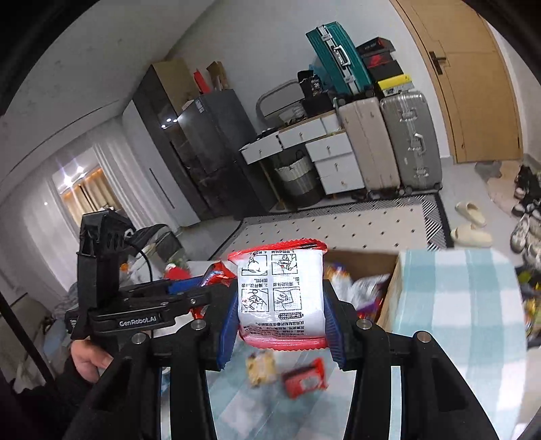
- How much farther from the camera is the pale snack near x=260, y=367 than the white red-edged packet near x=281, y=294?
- 25.2 centimetres
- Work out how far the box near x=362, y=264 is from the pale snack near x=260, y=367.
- 29.9 centimetres
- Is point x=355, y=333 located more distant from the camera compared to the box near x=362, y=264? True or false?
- false
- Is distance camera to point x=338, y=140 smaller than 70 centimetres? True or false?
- false
